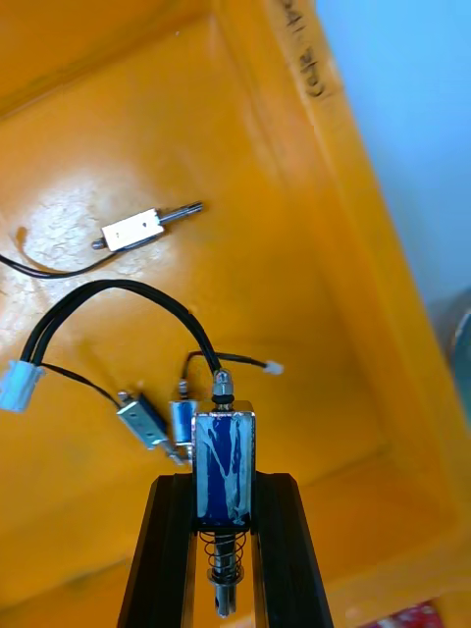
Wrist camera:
1. Looking at this photo, is point x=384, y=345 farther from the camera than point x=361, y=129? Answer in JSON.
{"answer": false}
2. Work out how far point x=255, y=82 is from the camera's viewpoint. In centimeters, please. Answer in JSON.
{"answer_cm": 19.0}
3. How far is point x=184, y=179 from point x=361, y=129 in centimeters? Answer in JSON.
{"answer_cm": 10.0}
4. please estimate depth for point x=309, y=209
In centimeters, please. Answer in JSON.
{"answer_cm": 20.1}
5. Looking at this photo, what's the depth of point x=184, y=179 in centimeters? Answer in JSON.
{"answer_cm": 20.9}
6. i need the depth for point x=190, y=152
In centimeters, please. Answer in JSON.
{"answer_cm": 20.7}
7. How far away from the viewer does point x=434, y=61 sit in centimeters? Answer in JSON.
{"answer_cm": 20.2}
